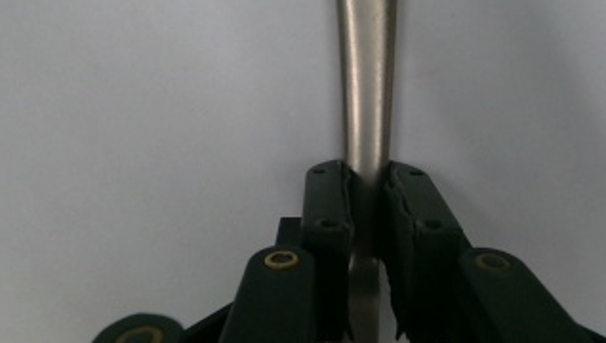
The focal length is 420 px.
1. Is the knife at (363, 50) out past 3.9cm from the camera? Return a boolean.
True
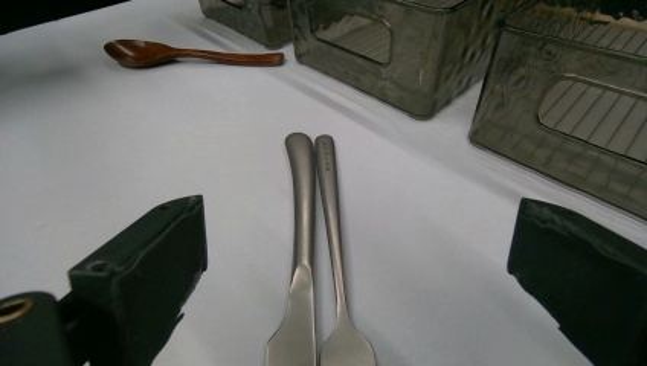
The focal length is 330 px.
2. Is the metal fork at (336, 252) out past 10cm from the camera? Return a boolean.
True
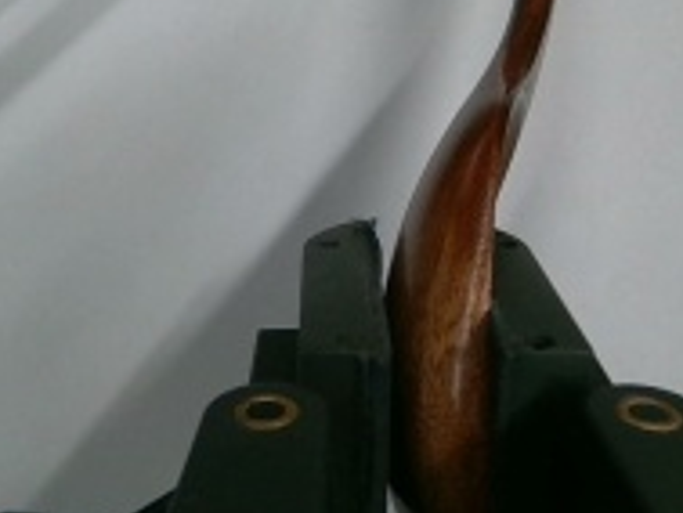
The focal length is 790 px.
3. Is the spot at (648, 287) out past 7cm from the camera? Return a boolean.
True
